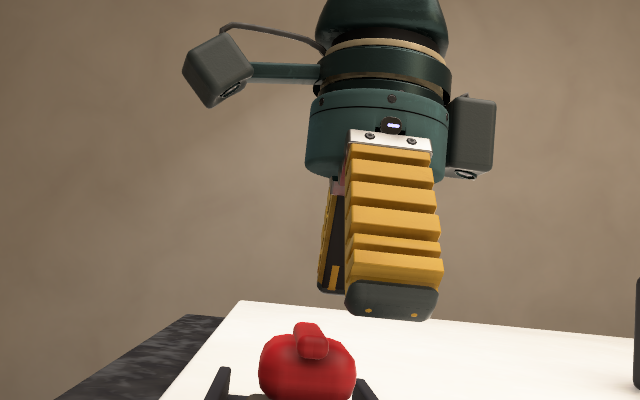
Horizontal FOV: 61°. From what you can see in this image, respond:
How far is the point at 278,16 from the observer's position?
7.994 feet

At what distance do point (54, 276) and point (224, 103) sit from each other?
3.327 ft

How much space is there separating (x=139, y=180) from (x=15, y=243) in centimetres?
56.1

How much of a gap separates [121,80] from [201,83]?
2.296m

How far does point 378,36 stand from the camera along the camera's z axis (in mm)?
252

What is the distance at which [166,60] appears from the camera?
2.373m

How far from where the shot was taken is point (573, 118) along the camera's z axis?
2.503m

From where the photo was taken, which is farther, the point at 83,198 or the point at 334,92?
the point at 83,198

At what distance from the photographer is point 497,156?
2453 millimetres

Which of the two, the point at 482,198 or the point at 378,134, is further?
the point at 482,198

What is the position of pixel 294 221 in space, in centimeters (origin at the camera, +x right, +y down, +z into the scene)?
(-11.1, 9.3, 234.6)

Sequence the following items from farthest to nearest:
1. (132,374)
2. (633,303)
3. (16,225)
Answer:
1. (633,303)
2. (16,225)
3. (132,374)

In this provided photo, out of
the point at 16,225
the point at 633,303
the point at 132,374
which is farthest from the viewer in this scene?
the point at 633,303

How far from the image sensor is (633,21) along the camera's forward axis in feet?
8.464

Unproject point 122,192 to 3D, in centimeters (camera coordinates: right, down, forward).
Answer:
(-83.9, -3.2, 229.8)

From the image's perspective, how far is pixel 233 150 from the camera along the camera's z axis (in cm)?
235.6

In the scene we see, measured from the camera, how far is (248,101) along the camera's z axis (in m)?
2.384

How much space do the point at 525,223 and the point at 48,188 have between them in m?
2.076

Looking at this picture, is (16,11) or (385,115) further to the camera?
(16,11)

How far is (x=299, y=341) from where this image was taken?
9.17 inches

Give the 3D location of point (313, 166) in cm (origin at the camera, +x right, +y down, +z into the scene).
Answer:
(-0.3, -1.6, 26.5)

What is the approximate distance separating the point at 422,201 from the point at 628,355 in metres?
1.015

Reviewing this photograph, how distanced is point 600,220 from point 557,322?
0.507 metres
